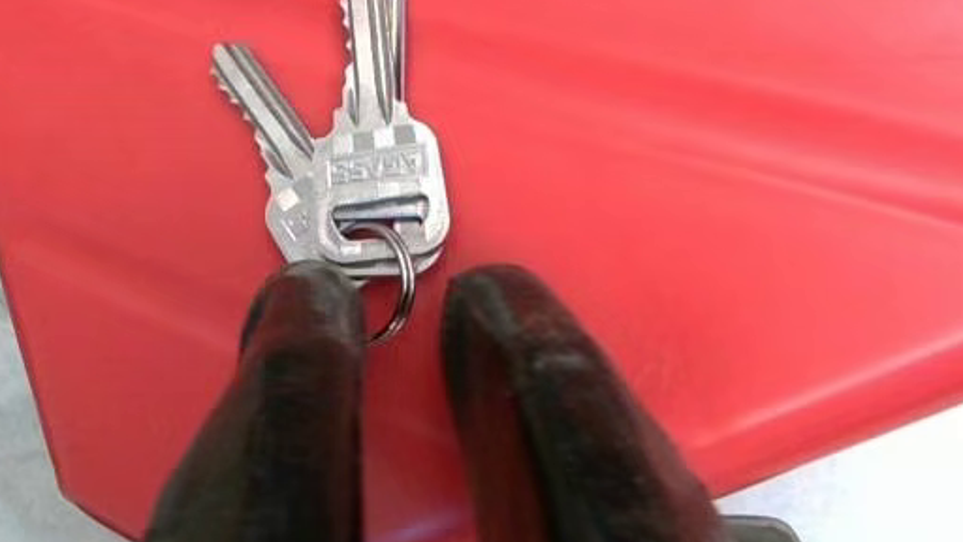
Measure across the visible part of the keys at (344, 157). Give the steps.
Real size ≈ 2.6 cm
Edges: (268, 184), (429, 128)
Size in pixels = √((429 - 268)² + (184 - 128)²) = 170 px
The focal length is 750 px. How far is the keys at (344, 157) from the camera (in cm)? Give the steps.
Distance from the camera = focal length × real size / size in pixels = 750 × 2.6 / 170 = 11.5 cm
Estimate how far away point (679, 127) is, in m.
0.108
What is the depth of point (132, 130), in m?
0.133
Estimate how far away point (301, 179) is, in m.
0.115
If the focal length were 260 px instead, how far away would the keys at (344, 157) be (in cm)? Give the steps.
Distance from the camera = focal length × real size / size in pixels = 260 × 2.6 / 170 = 4.0 cm
